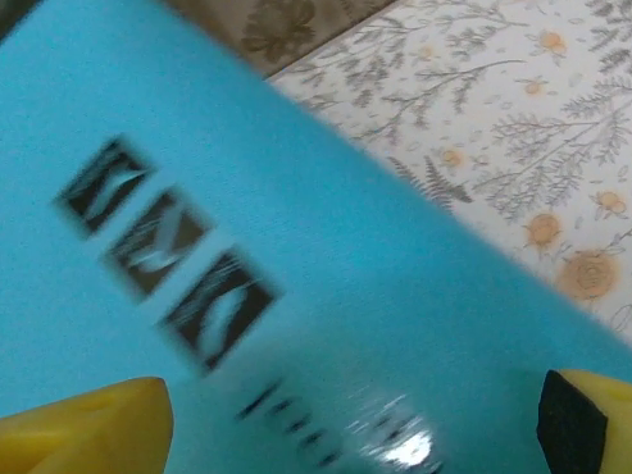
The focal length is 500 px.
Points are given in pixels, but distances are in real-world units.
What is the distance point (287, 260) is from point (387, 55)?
1.040 feet

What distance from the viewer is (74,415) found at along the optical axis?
79 mm

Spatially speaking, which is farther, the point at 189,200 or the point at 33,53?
the point at 33,53

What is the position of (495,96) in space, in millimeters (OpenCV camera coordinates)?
(132, -103, 355)

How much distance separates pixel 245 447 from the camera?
4.66 inches

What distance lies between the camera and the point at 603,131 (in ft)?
1.053

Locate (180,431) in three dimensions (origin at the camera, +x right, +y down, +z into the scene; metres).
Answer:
(-0.033, 0.047, 0.124)

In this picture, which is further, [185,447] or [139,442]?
[185,447]

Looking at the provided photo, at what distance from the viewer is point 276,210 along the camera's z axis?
0.433 feet

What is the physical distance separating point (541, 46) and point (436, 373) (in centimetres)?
33.0

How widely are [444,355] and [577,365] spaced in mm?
29

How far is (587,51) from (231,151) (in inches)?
12.45

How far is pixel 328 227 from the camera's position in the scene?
0.419 feet

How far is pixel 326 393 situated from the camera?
0.115 meters

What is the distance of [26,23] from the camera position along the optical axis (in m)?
0.183

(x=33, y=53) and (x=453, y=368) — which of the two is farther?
(x=33, y=53)

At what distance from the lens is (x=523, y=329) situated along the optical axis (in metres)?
0.111
